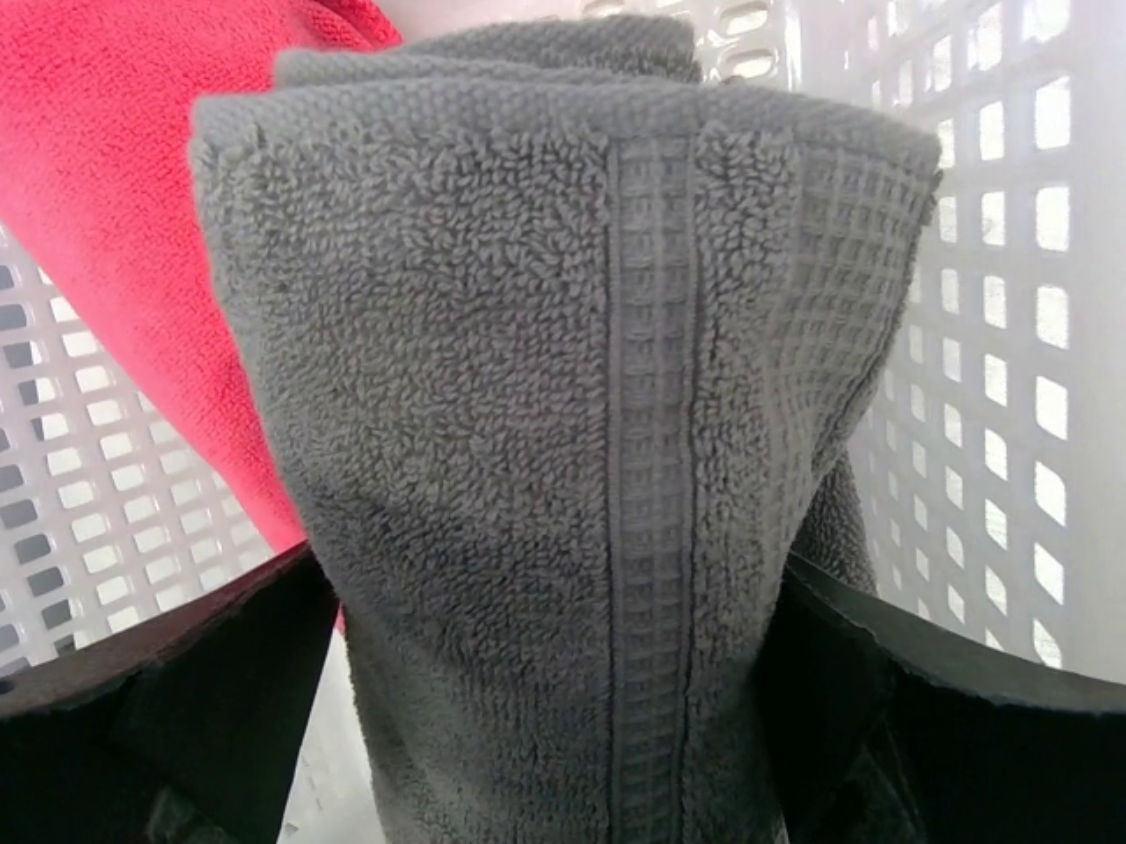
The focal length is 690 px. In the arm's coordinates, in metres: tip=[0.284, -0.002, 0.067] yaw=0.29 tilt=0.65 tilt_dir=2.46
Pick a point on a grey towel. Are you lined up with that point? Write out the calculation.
Grey towel: pixel (565, 324)
Where the gripper would land if lowered straight down: (536, 540)
Offset right in the image ≈ 0.027 m
Offset up in the image ≈ 0.057 m
Image right, in the arm's axes = (cos(yaw), sin(yaw)) = (cos(0.29), sin(0.29)) = (0.958, 0.286)
Image up, in the arm's axes = (-sin(yaw), cos(yaw)) = (-0.286, 0.958)
Move = offset right × image right + offset up × image up = 0.027 × (0.958, 0.286) + 0.057 × (-0.286, 0.958) = (0.010, 0.062) m
New position = tip + move = (0.284, -0.002) + (0.010, 0.062) = (0.294, 0.060) m
Distance to move = √(0.010² + 0.062²) = 0.063 m
Lined up (within 0.02 m)? 0.063 ≥ 0.02, so no
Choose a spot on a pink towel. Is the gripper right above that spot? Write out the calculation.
Pink towel: pixel (102, 78)
Where the gripper would land if lowered straight down: (536, 540)
Offset right in the image ≈ -0.080 m
Offset up in the image ≈ 0.092 m
Image right, in the arm's axes = (cos(yaw), sin(yaw)) = (cos(0.29), sin(0.29)) = (0.958, 0.286)
Image up, in the arm's axes = (-sin(yaw), cos(yaw)) = (-0.286, 0.958)
Move = offset right × image right + offset up × image up = -0.080 × (0.958, 0.286) + 0.092 × (-0.286, 0.958) = (-0.103, 0.065) m
New position = tip + move = (0.284, -0.002) + (-0.103, 0.065) = (0.181, 0.063) m
Distance to move = √((-0.103)² + 0.065²) = 0.122 m
Lined up (within 0.02 m)? 0.122 ≥ 0.02, so no
